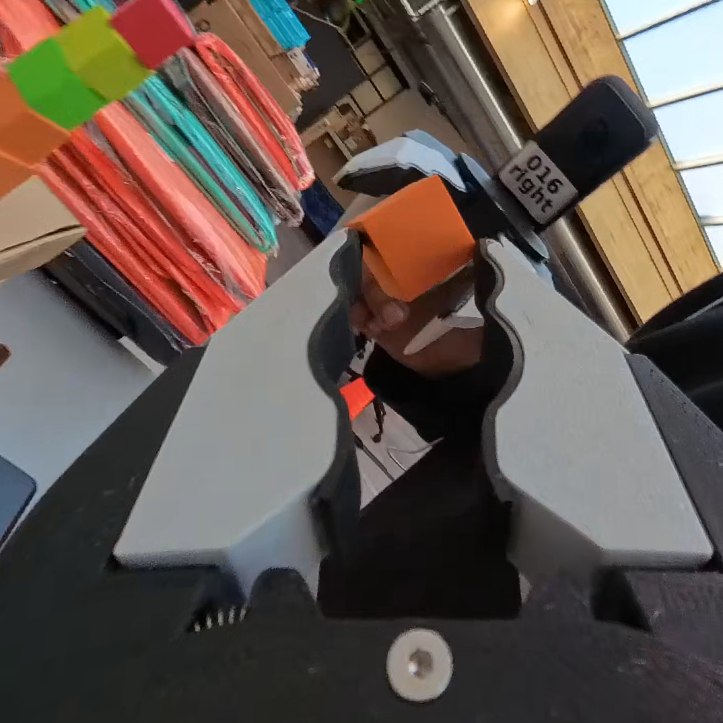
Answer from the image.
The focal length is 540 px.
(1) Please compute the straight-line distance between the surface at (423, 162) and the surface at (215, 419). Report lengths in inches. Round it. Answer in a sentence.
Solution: The 3D distance between the surface at (423, 162) and the surface at (215, 419) comes to 6 in.
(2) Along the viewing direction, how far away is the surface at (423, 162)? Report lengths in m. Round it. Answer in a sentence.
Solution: Seen from the camera, the surface at (423, 162) lies at a depth of 0.20 m.
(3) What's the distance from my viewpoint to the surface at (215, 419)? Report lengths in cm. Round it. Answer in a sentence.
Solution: The distance from the camera to the surface at (215, 419) is 9 cm.
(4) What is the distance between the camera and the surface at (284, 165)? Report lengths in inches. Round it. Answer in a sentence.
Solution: The surface at (284, 165) lies at roughly 45 in from the camera.
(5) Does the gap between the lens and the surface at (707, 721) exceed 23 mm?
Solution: Yes.
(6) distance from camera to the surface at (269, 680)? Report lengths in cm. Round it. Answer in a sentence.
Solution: The surface at (269, 680) sits 5 cm from the camera.
